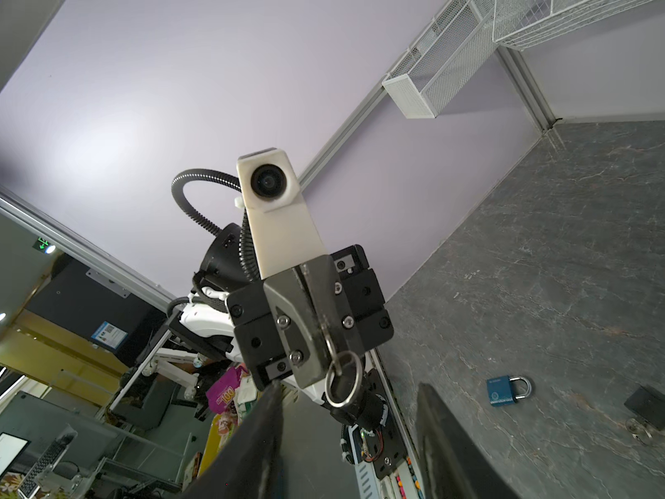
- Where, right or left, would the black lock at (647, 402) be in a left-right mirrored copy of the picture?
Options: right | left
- left
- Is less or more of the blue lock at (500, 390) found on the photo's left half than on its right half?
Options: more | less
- less
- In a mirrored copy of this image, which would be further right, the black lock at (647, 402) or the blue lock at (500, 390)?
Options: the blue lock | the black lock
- the blue lock
